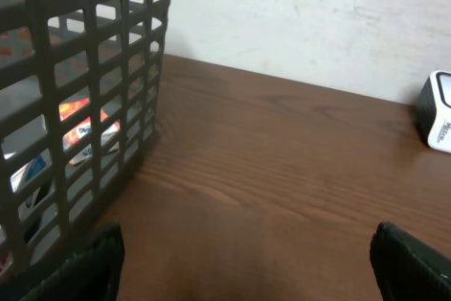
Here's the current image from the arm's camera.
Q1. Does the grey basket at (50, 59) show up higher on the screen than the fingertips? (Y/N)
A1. Y

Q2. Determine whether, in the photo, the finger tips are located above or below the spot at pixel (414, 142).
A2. below

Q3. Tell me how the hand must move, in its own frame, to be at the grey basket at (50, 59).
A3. left by 3.4 inches / up by 1.5 inches / forward by 2.6 inches

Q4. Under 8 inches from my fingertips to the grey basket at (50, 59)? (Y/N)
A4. Y

